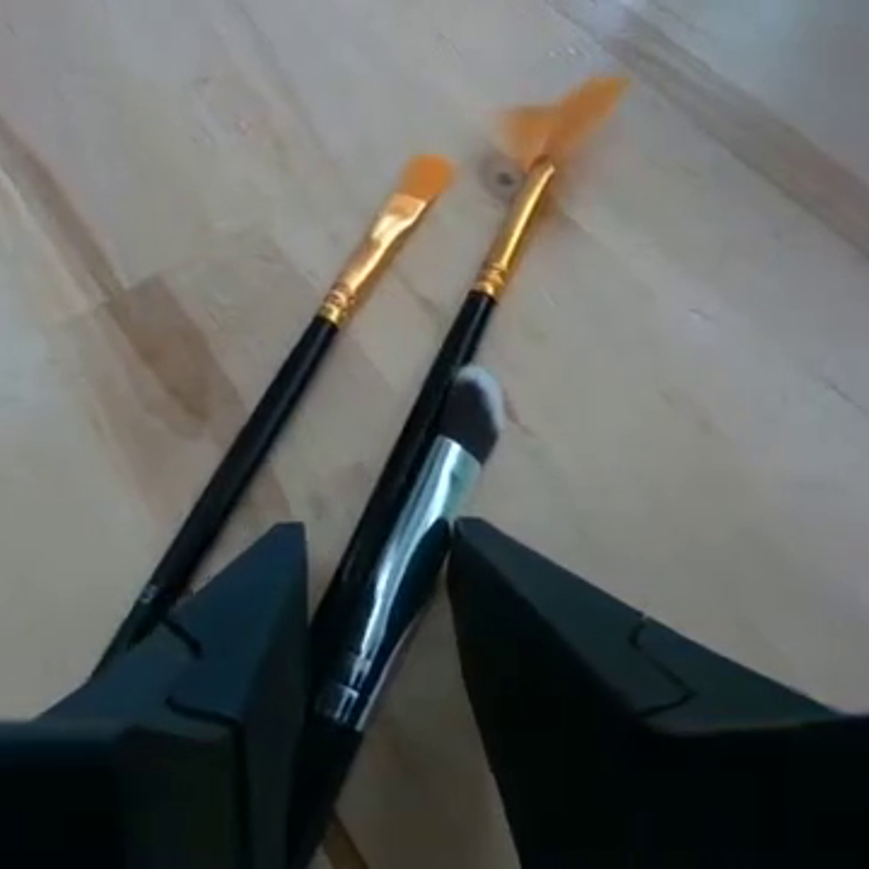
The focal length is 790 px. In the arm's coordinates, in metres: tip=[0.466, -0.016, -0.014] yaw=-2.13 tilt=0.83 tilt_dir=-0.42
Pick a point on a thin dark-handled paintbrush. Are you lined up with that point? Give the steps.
Thin dark-handled paintbrush: at (549, 131)
Going straight down, the gripper lands at: (396, 560)
Gap right in the image ≈ 0.031 m
Gap up in the image ≈ 0.081 m
Image right, in the arm's axes = (cos(yaw), sin(yaw)) = (cos(-2.13), sin(-2.13)) = (-0.531, -0.848)
Image up, in the arm's axes = (-sin(yaw), cos(yaw)) = (0.848, -0.531)
Move = gap right * image right + gap up * image up = 0.031 * (-0.531, -0.848) + 0.081 * (0.848, -0.531) = (0.052, -0.069) m
Goal = tip + move = (0.466, -0.016) + (0.052, -0.069) = (0.518, -0.085) m
Length of the move = sqrt(0.052^2 + (-0.069)^2) = 0.086 m
Lined up (within 0.02 m)? 0.086 >= 0.02, so no
